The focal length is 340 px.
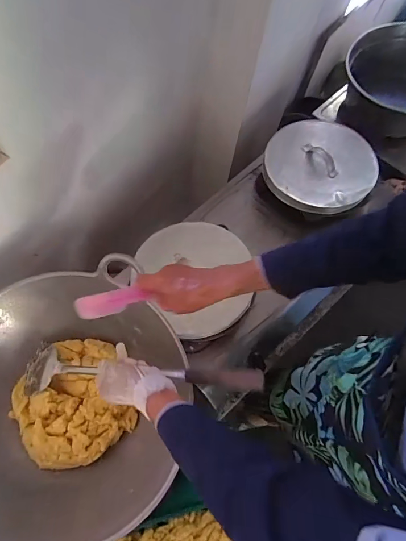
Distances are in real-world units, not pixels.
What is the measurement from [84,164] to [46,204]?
12.8cm

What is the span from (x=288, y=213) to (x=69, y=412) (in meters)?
0.67

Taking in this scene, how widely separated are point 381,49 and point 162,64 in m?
0.58

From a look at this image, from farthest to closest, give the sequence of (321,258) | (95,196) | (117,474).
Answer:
(95,196)
(117,474)
(321,258)

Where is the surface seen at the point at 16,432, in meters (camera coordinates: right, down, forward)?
(-0.356, 0.310, 0.593)

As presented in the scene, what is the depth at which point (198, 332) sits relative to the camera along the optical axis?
650mm

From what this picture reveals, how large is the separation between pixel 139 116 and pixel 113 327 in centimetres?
50.6

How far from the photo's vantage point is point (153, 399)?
1.454 ft

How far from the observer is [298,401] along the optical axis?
27.68 inches

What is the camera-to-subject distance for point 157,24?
688 millimetres

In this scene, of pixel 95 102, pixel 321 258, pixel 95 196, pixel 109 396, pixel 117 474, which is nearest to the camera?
pixel 321 258

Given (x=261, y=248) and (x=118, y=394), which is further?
(x=261, y=248)

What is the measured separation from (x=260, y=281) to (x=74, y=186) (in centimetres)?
53.3

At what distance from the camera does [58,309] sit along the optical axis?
0.66 meters

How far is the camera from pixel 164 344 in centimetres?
64.0

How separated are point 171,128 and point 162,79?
0.13 m

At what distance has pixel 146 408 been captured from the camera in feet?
1.43

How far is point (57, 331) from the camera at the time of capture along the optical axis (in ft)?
2.19

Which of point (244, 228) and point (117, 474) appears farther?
point (244, 228)

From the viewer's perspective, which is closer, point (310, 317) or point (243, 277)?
point (243, 277)

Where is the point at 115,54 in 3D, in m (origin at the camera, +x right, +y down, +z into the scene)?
(-0.183, -0.431, 0.709)

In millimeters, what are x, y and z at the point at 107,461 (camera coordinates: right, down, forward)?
(-179, 353, 587)

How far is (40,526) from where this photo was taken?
48.1 cm
